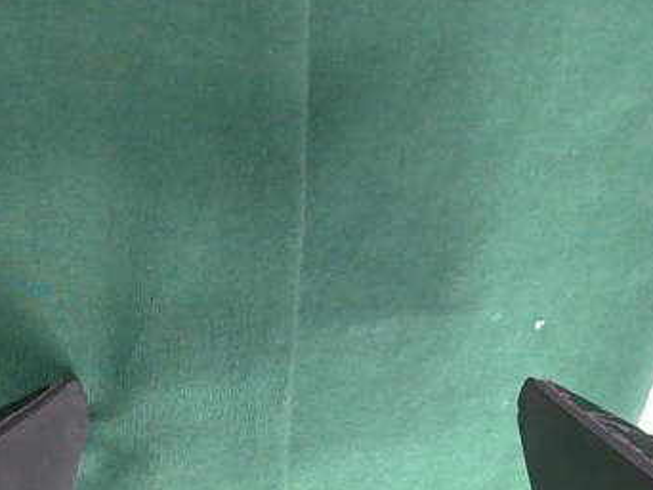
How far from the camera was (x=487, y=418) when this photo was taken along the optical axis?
0.177 metres

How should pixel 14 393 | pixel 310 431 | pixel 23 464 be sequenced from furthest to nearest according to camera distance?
1. pixel 310 431
2. pixel 14 393
3. pixel 23 464

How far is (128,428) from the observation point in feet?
0.475

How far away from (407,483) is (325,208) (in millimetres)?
79

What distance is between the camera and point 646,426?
0.624 ft

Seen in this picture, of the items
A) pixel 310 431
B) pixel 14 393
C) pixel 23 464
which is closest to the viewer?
pixel 23 464

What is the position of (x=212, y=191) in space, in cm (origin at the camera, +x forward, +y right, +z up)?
(13.2, -2.0, 0.9)

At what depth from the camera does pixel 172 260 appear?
0.134m

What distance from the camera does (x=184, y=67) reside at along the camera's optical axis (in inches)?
4.78

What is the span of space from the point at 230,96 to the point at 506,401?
0.099 metres

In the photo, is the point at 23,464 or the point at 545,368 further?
the point at 545,368

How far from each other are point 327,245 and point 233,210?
20mm

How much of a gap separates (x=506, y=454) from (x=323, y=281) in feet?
0.243

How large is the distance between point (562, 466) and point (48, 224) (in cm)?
9.6

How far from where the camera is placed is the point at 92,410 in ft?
0.470

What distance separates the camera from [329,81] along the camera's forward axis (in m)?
0.130

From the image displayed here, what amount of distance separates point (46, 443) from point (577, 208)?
0.372 ft

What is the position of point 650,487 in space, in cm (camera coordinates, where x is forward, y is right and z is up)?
(9.2, 4.0, -3.0)

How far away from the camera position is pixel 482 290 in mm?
159

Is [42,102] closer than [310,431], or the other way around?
[42,102]

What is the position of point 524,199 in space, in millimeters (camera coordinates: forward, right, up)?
(152, 39, 9)

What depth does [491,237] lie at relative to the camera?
0.502 feet

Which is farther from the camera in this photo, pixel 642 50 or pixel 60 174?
pixel 642 50
